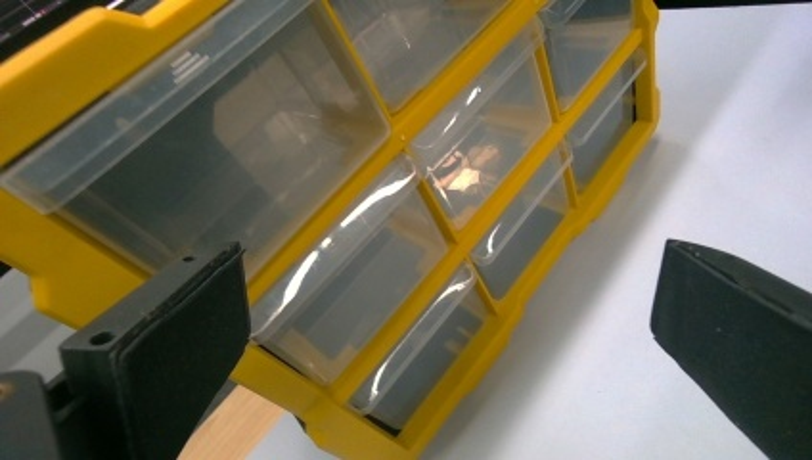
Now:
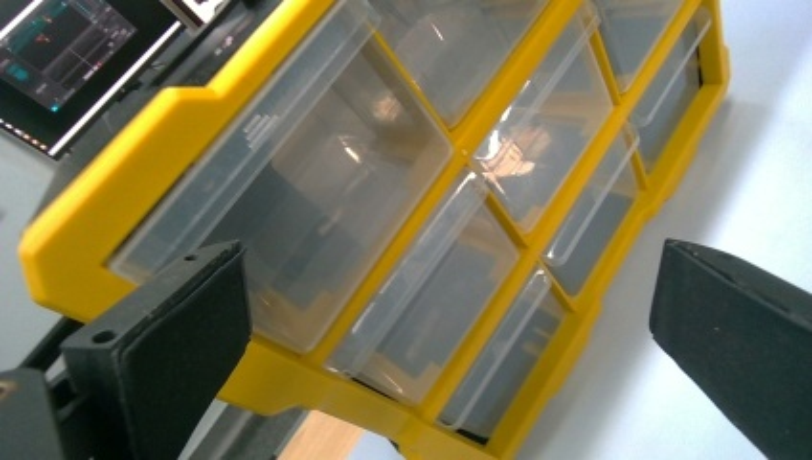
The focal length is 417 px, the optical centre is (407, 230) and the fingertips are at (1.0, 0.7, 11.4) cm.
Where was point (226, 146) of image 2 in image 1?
[150, 77]
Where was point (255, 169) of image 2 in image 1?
[179, 106]
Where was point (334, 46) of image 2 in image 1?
[277, 1]
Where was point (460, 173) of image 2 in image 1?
[396, 157]
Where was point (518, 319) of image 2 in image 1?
[440, 312]
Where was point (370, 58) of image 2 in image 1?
[318, 28]
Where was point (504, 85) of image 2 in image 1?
[450, 79]
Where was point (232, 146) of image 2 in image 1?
[156, 78]
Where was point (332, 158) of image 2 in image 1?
[265, 116]
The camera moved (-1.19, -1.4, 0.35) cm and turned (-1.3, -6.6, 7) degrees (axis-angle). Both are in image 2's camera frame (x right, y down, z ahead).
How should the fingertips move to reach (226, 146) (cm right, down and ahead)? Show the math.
In image 1: (150, 77)
Lens distortion: small
Corrected for the turn = (150, 77) rotated by (1.3, 6.6, -7) degrees = (195, 104)
Shift in y = 104 - 146 = -42 px
Pixels from centre = 104 - 230 = -126 px
Depth = (focal length * move down - pixels from centre * move ahead) / shift = (417 * (-1.4) - (-126) * 0.35) / (-42) = (-583.8 - (-44.1)) / (-42) = -539.7 / (-42) = 12.9 cm
Right of the camera = (x - centre x) * depth / focal length = (226 - 407) * 12.9 / 417 = -5.6 cm
Down from the camera = (y - centre y) * depth / focal length = (146 - 230) * 12.9 / 417 = -2.6 cm
Offset = (right, down, depth) - fingertips = (-5.6, -2.6, 12.9) - (1.0, 0.7, 11.4) = (-6.6, -3.3, 1.5) cm
Between the fingers? no
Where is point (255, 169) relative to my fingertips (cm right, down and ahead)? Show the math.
In image 1: (179, 106)
Lens distortion: small
Corrected for the turn = (179, 106) rotated by (1.3, 6.6, -7) degrees = (224, 127)
Shift in y = 127 - 169 = -42 px
Pixels from centre = 127 - 230 = -103 px
Depth = (focal length * move down - pixels from centre * move ahead) / shift = (417 * (-1.4) - (-103) * 0.35) / (-42) = (-583.8 - (-36.05)) / (-42) = -547.75 / (-42) = 13.0 cm
Right of the camera = (x - centre x) * depth / focal length = (255 - 407) * 13.0 / 417 = -4.7 cm
Down from the camera = (y - centre y) * depth / focal length = (169 - 230) * 13.0 / 417 = -1.9 cm
Offset = (right, down, depth) - fingertips = (-4.7, -1.9, 13.0) - (1.0, 0.7, 11.4) = (-5.7, -2.6, 1.6) cm
Between the fingers? no
